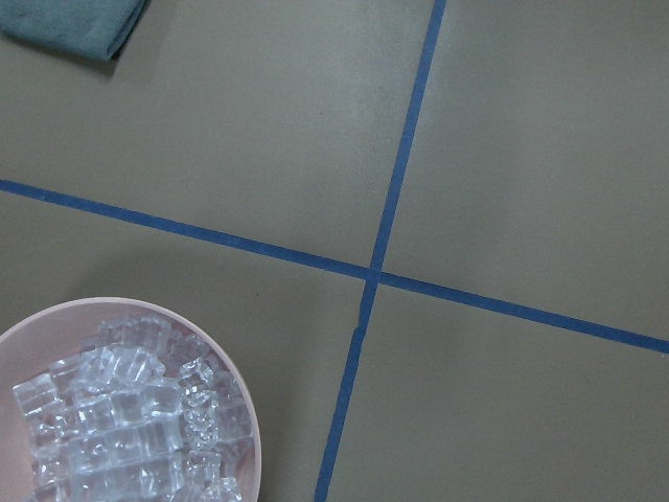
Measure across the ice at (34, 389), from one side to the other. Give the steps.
True span ≈ 2.0 cm
Edges: (30, 380), (41, 406)
Span in the image = sqrt((41 - 30)^2 + (406 - 380)^2) = 28 px
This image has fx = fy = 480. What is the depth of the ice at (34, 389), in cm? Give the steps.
Distance from the camera = focal length * true span / span in the image = 480 * 2.0 / 28 = 34.3 cm
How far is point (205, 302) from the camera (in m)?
0.401
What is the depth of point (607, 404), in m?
0.387
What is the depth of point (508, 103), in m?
0.419
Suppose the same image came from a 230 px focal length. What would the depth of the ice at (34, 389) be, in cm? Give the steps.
Distance from the camera = focal length * true span / span in the image = 230 * 2.0 / 28 = 16.4 cm
